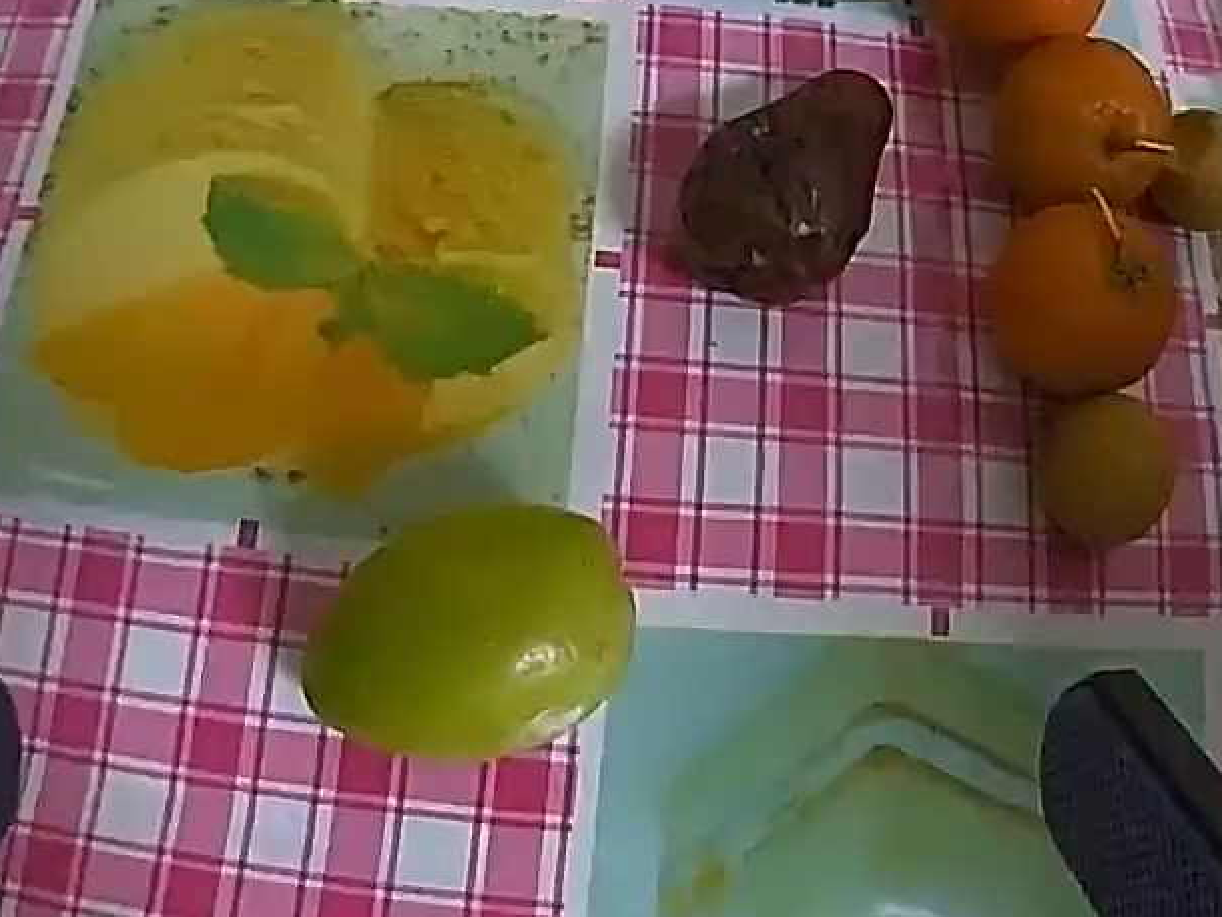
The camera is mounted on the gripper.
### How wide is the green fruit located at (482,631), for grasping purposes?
0.047 meters

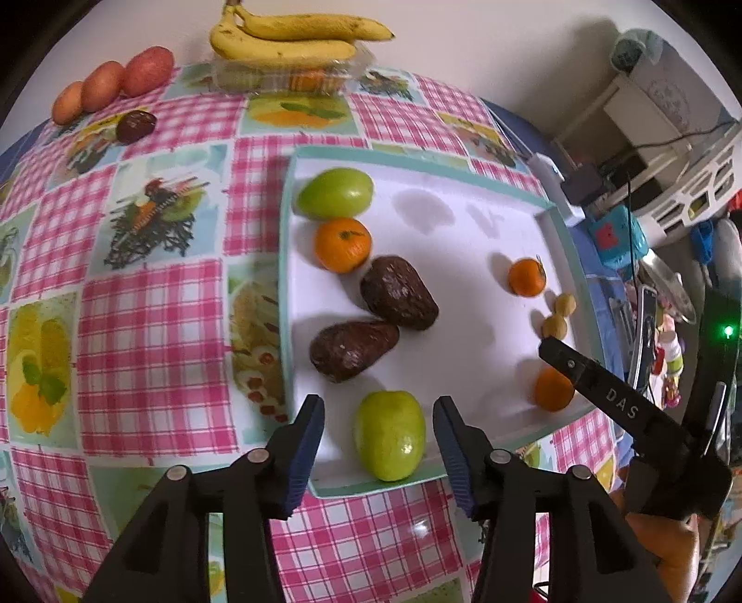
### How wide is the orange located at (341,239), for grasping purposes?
0.034 meters

